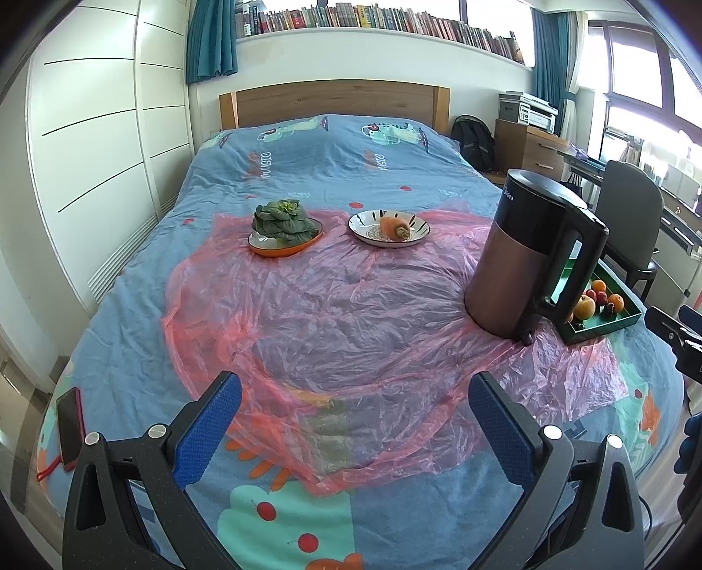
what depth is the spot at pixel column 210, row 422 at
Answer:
about 8 centimeters
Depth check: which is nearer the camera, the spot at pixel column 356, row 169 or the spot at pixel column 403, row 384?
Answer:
the spot at pixel column 403, row 384
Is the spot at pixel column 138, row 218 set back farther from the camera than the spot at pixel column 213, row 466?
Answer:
yep
